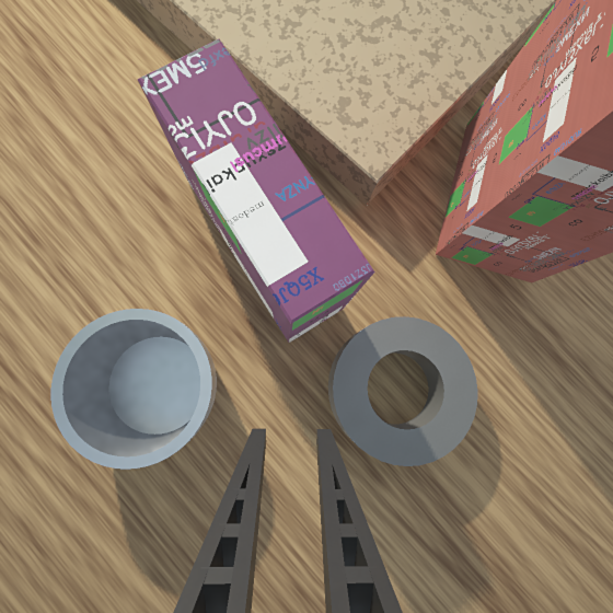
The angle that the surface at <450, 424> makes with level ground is 0°.
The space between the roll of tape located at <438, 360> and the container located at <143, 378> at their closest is 4.7 cm.
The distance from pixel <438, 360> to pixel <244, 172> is 10.8 cm.
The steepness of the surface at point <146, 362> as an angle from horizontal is 0°.
